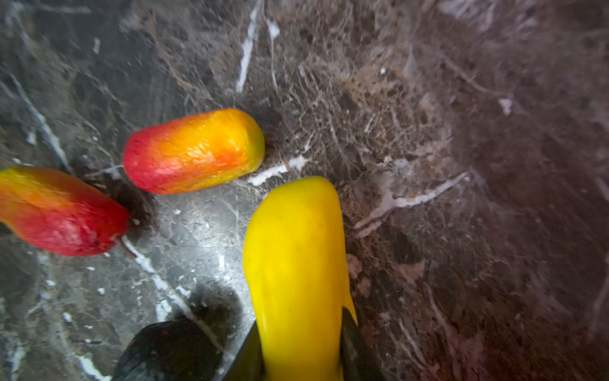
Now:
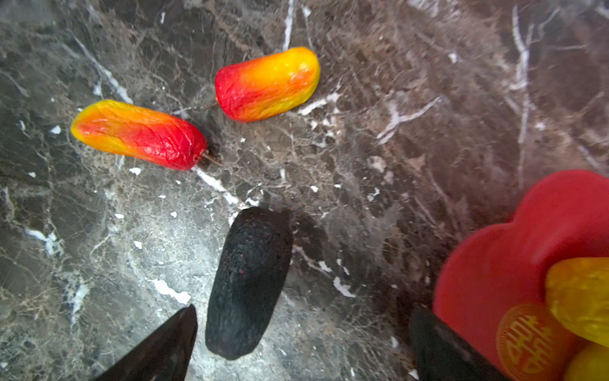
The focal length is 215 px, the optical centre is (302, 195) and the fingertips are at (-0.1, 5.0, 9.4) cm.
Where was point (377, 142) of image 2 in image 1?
[354, 234]
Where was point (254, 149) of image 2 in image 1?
[190, 225]
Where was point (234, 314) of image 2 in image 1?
out of view
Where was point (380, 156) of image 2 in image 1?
[355, 254]
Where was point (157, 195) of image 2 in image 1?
[85, 266]
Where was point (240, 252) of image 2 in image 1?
out of view
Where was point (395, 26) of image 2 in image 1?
[409, 50]
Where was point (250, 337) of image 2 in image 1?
out of view
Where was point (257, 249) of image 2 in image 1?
out of view
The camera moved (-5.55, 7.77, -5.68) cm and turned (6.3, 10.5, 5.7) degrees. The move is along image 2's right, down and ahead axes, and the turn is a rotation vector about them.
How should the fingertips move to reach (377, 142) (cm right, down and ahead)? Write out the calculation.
Same point in image 1: (354, 234)
Lens distortion: small
Corrected for the turn = (354, 234) rotated by (-6.3, -10.5, -5.7) degrees = (319, 254)
Shift in y = 254 - 142 = 112 px
Pixels from centre = 254 - 195 = 59 px
Depth = (focal length × move down - pixels from centre × move ahead) / shift = (215 × 7.77 - 59 × (-5.68)) / 112 = (1670.55 - (-335.12)) / 112 = 2005.67 / 112 = 17.9 cm
Right of the camera ≈ 6.3 cm
Down from the camera ≈ -4.2 cm
From the fingertips = (right, down, depth) - fingertips = (6.3, -4.2, 17.9) - (-0.1, 5.0, 9.4) = (6.4, -9.2, 8.5) cm
Between the fingers? no
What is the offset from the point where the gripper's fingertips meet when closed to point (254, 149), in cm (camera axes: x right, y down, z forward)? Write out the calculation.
Same point in image 1: (190, 225)
Lens distortion: small
Corrected for the turn = (190, 225) rotated by (-6.3, -10.5, -5.7) degrees = (135, 270)
Shift in y = 270 - 149 = 121 px
Pixels from centre = 270 - 195 = 75 px
Depth = (focal length × move down - pixels from centre × move ahead) / shift = (215 × 7.77 - 75 × (-5.68)) / 121 = (1670.55 - (-426)) / 121 = 2096.55 / 121 = 17.3 cm
Right of the camera ≈ -3.9 cm
Down from the camera ≈ -3.5 cm
From the fingertips = (right, down, depth) - fingertips = (-3.9, -3.5, 17.3) - (-0.1, 5.0, 9.4) = (-3.8, -8.5, 7.9) cm
Between the fingers? no
